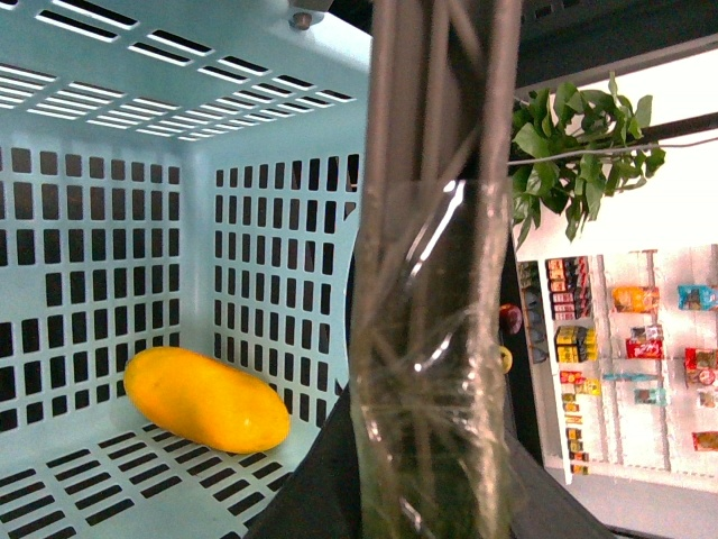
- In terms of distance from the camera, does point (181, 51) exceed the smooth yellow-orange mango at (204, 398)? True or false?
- false
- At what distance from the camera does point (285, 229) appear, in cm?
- ~31 cm
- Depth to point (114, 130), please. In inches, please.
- ~12 in
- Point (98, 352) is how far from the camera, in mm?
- ~316 mm
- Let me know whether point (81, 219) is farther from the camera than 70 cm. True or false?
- false
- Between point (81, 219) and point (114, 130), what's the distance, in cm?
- ~6 cm
